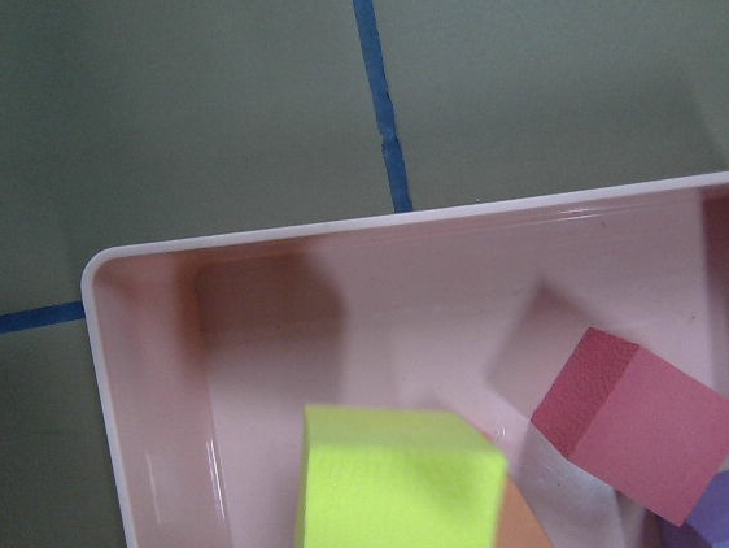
The real-world distance between pixel (x=79, y=216) and pixel (x=510, y=127) is approximately 0.234 m.
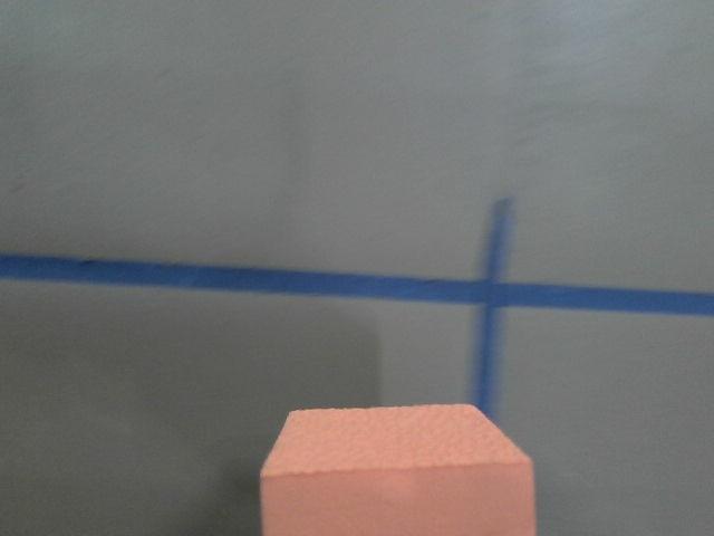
The real-world distance between pixel (x=529, y=48) and pixel (x=107, y=279) is approximately 0.202 m.
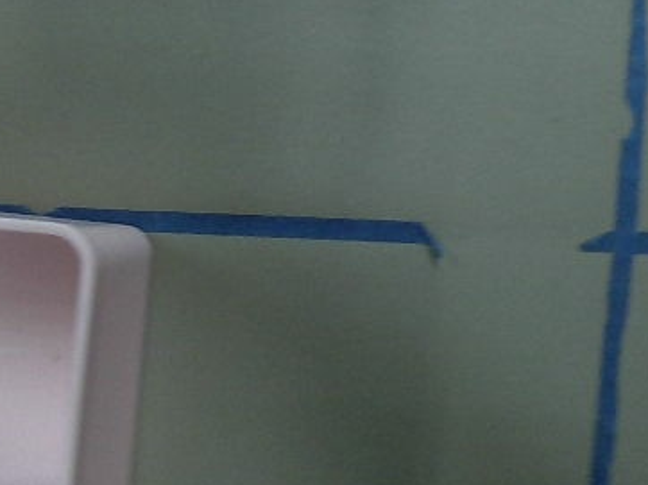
The real-world distance between pixel (x=81, y=433) and pixel (x=528, y=31) is approximately 0.247 m.
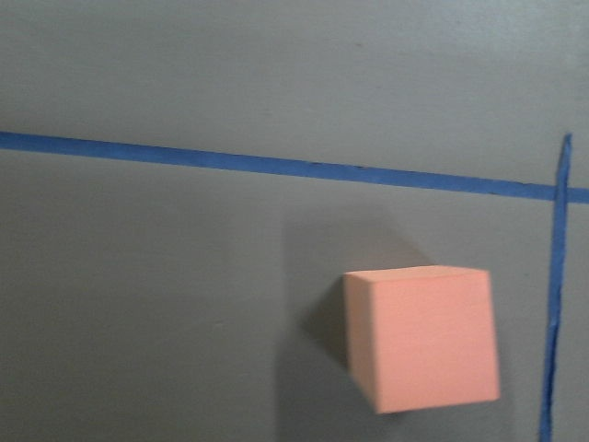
The real-world distance between pixel (x=181, y=264) and pixel (x=211, y=35) is approximately 0.140 m.
